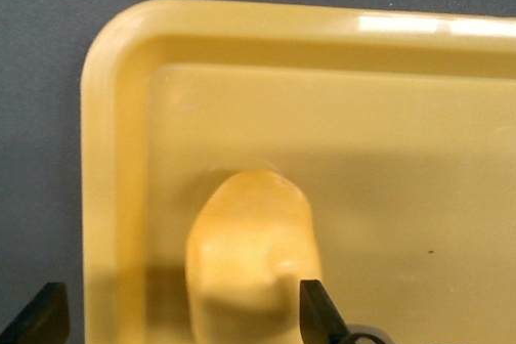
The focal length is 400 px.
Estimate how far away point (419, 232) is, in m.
0.215
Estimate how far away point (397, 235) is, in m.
0.214
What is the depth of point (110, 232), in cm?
17.6
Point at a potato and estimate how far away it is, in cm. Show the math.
Position in the image: (250, 265)
Endpoints: (185, 283), (321, 275)
Apparent span = sqrt((321 - 185)^2 + (283 - 275)^2) = 136 px
Real span ≈ 6.0 cm
Distance = focal length * real span / apparent span = 400 * 6.0 / 136 = 17.6 cm
